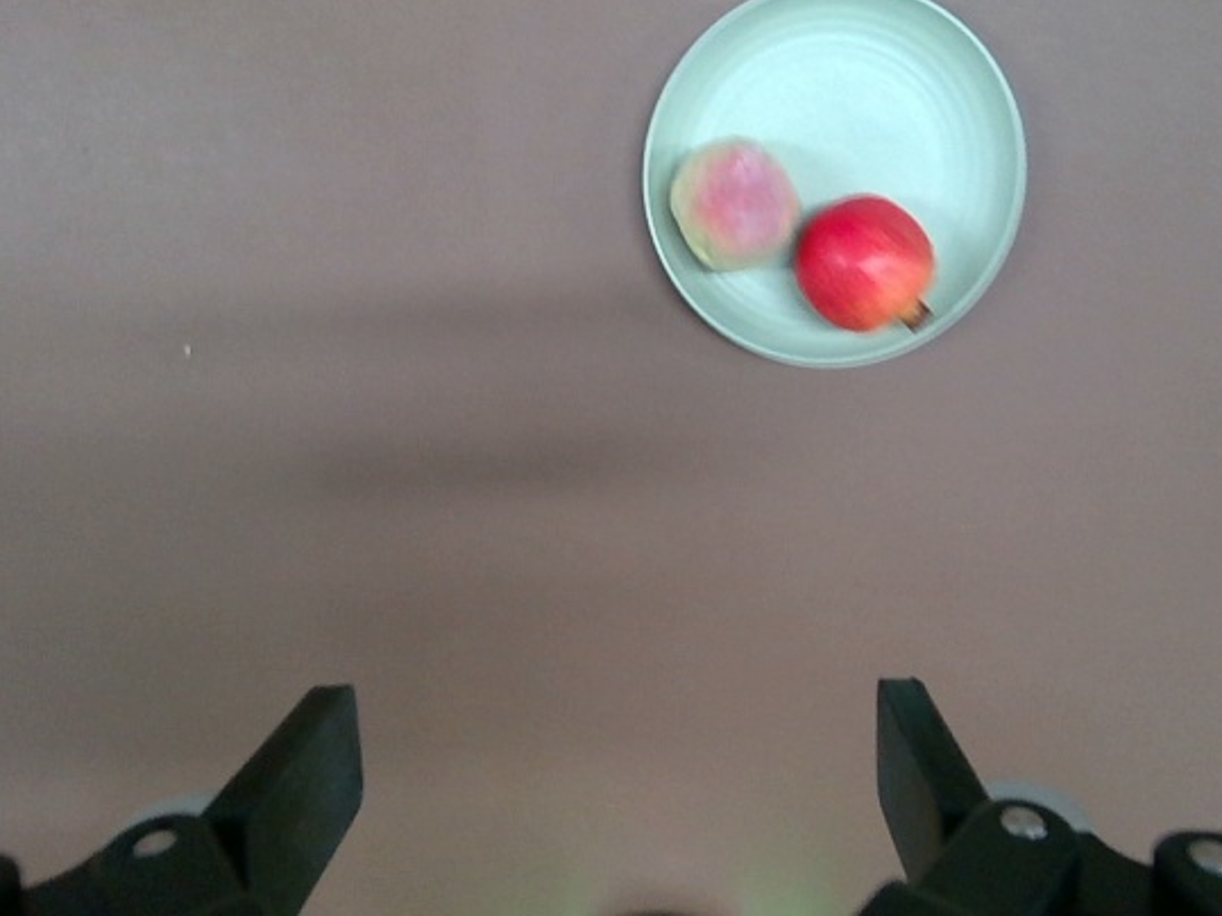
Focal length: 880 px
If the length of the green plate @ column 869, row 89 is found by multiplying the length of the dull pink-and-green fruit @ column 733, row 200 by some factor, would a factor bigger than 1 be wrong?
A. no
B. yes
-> A
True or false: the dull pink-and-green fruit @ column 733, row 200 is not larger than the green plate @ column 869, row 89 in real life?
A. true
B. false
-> A
